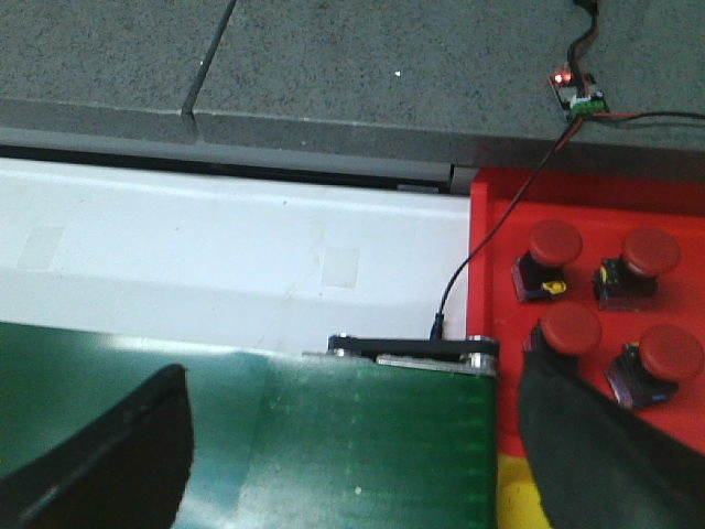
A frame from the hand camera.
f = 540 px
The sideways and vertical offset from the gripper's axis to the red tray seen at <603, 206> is 21.8 cm right and 6.0 cm down.
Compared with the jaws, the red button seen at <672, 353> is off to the right.
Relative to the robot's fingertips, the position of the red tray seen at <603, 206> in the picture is higher.
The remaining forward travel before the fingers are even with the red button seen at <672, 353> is 19.9 cm.
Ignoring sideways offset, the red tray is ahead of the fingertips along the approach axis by 36.8 cm.
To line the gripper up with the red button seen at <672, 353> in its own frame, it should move 19.5 cm right and 10.7 cm down.
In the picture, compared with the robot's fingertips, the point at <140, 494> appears lower.
